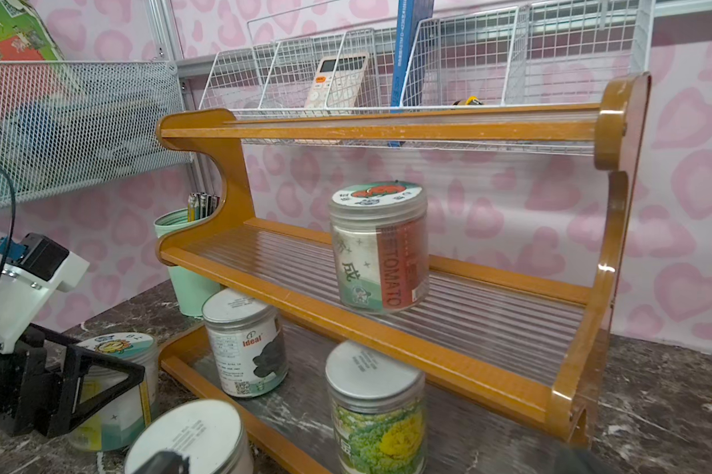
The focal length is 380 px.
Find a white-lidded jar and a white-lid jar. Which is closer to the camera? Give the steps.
White-lidded jar: at (240, 320), depth ≈ 41.7 cm
White-lid jar: at (377, 389), depth ≈ 29.8 cm
Depths: 29.8 < 41.7
Answer: white-lid jar
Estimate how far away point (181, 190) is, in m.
0.871
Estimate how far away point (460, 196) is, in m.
0.611
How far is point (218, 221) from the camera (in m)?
0.549
